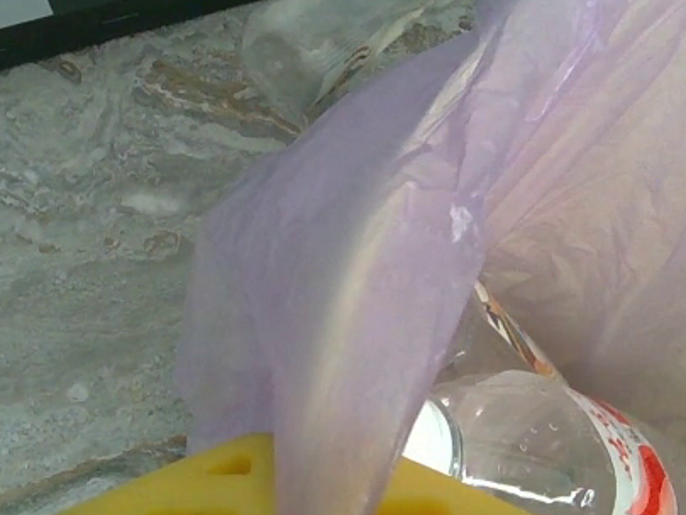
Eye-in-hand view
Looking at this photo, what's the depth of the point at <144, 192>? Measure in cm. Number only. 38.6
Looking at this photo, what's the depth of the point at <395, 358>? Measure in cm. Number only. 7.4
Looking at this photo, what's the depth of the point at <656, 109>? Measure in cm. Number only. 18.0
Looking at this photo, what's the depth of the point at <314, 209>? Measure in cm. Number only. 9.1
Looking at this photo, what's the depth of the point at <31, 78>? Measure in cm. Number only. 38.4
Looking at this photo, what's the depth of the point at <344, 459>? Measure in cm. Number only. 6.9
